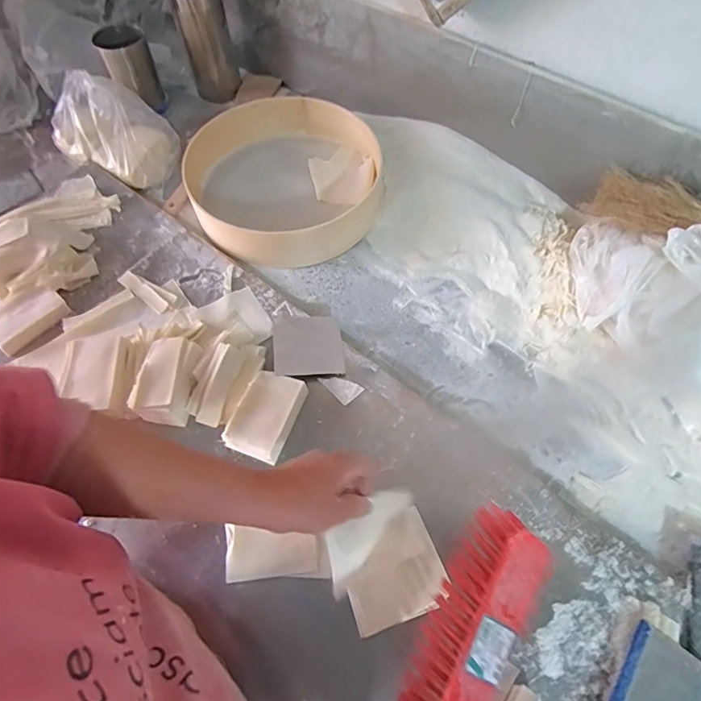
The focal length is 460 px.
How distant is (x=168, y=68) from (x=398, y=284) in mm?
626

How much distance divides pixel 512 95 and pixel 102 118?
1.984 ft

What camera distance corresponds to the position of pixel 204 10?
2.508 feet

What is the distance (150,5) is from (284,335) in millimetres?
764

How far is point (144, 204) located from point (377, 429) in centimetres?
51.8

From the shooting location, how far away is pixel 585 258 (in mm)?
624

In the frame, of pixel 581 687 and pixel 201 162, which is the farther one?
pixel 201 162

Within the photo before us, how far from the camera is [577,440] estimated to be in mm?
569

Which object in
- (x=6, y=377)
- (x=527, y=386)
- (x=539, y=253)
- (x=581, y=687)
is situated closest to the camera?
(x=6, y=377)

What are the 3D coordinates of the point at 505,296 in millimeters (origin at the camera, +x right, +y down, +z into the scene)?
(224, -79, 665)

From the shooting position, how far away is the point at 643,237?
1.954 ft

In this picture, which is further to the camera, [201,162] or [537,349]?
[201,162]

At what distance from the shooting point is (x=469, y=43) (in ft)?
2.07

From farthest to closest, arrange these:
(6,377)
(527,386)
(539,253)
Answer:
(539,253), (527,386), (6,377)

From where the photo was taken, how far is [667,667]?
1.421ft

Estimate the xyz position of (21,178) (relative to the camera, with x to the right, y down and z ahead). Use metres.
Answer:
(-0.543, -0.284, 0.761)

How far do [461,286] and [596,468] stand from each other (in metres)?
0.29

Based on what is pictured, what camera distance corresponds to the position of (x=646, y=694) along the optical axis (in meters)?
0.42

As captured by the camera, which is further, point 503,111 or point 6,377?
point 503,111

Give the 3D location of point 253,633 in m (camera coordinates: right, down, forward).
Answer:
(-0.094, 0.273, 0.456)

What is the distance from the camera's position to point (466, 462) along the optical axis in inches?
20.80

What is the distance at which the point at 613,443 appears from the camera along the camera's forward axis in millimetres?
566

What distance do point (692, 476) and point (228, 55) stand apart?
98.9cm
